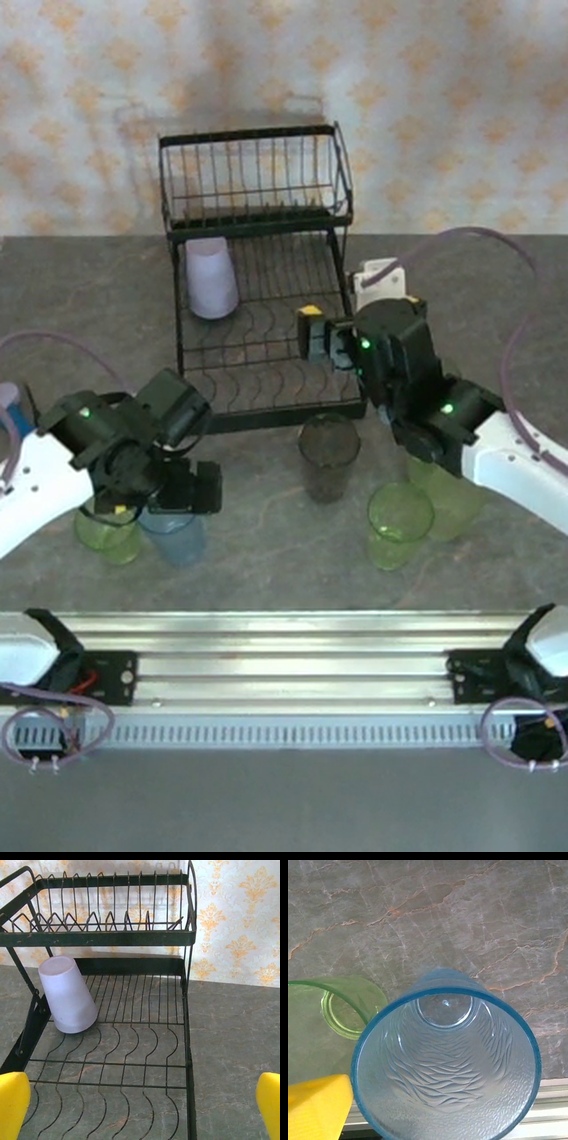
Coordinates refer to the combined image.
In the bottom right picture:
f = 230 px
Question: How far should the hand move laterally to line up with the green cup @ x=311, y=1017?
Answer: Left by 152 mm.

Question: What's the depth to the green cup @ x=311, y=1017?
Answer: 229 mm.

